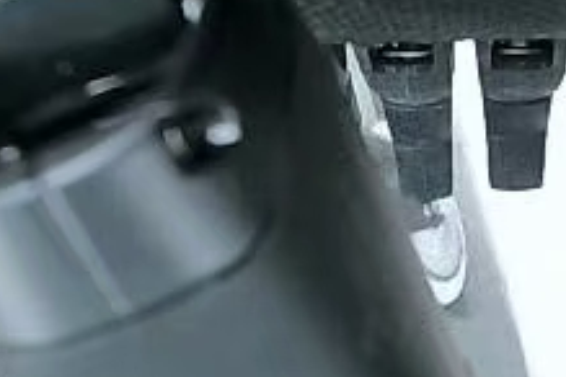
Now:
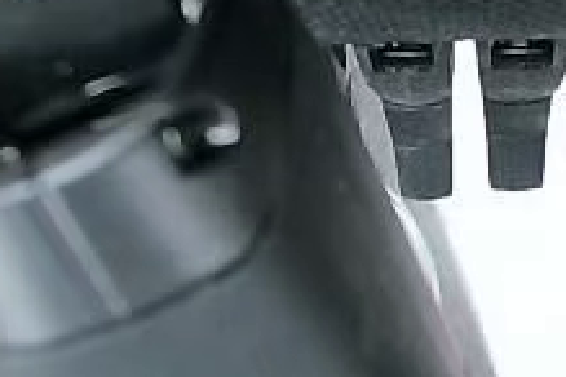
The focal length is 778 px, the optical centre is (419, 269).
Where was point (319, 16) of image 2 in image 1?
on the gripper
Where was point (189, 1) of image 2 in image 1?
on the gripper
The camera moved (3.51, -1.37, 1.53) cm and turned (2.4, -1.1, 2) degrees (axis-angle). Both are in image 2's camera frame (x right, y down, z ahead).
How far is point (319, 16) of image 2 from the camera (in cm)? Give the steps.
Match in image 1: it moves with the camera, so can't triangulate
Estimated depth ≈ 8.2 cm
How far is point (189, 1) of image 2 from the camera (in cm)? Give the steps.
Match in image 1: it moves with the camera, so can't triangulate
Estimated depth ≈ 6.2 cm
